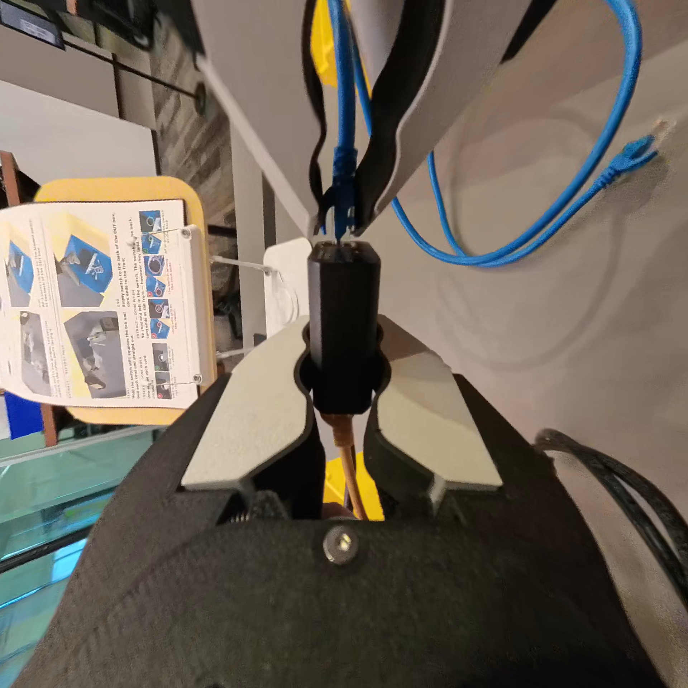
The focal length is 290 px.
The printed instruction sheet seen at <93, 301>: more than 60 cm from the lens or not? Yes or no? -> No.
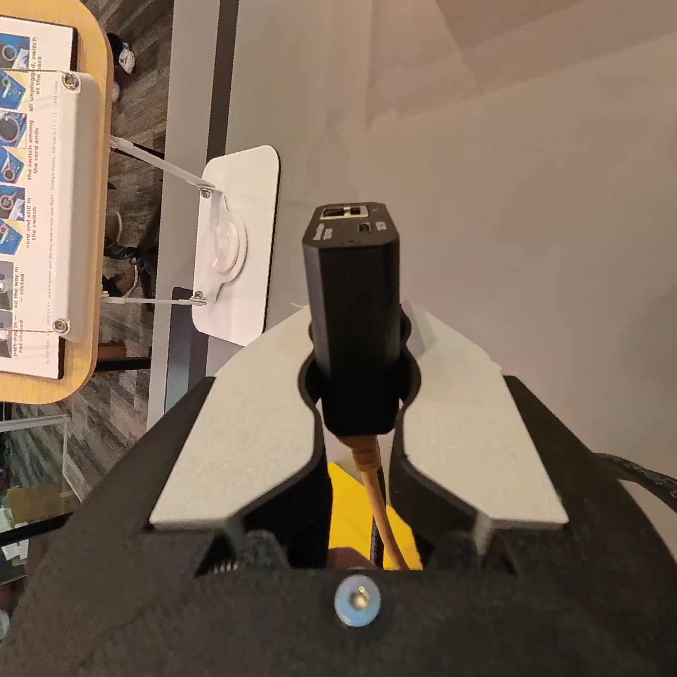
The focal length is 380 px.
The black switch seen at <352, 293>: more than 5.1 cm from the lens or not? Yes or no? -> Yes.
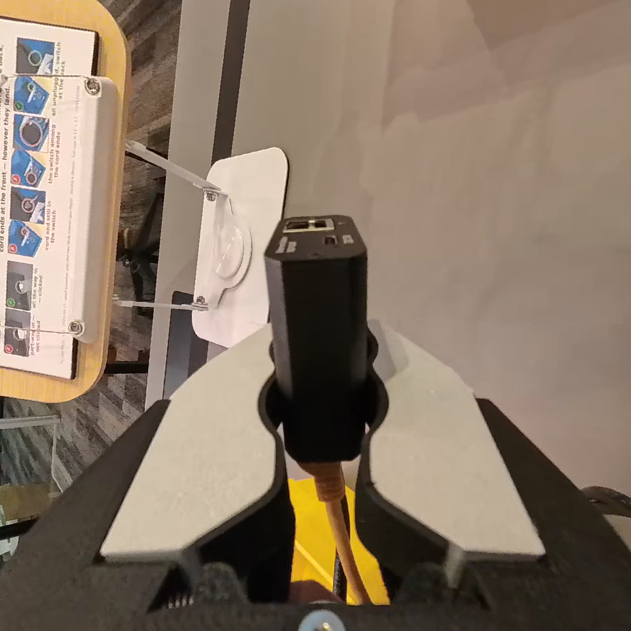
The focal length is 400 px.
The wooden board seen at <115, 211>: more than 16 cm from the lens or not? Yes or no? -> Yes.
